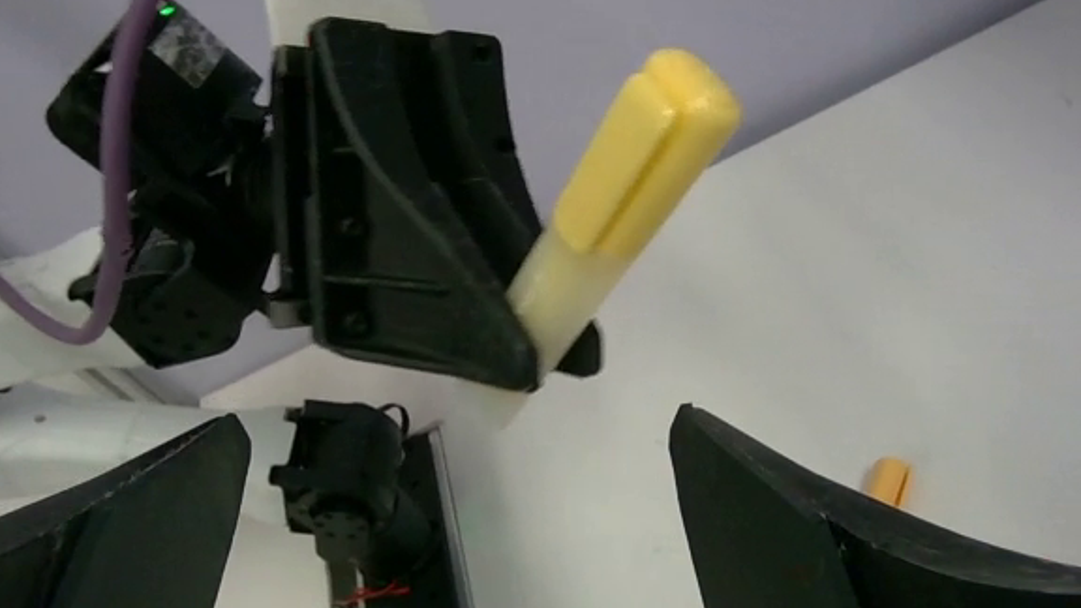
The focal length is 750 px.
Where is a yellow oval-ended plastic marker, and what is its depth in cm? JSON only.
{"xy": [670, 119], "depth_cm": 13.9}
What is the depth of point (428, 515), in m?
0.563
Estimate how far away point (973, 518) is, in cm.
40.9
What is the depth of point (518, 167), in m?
0.228
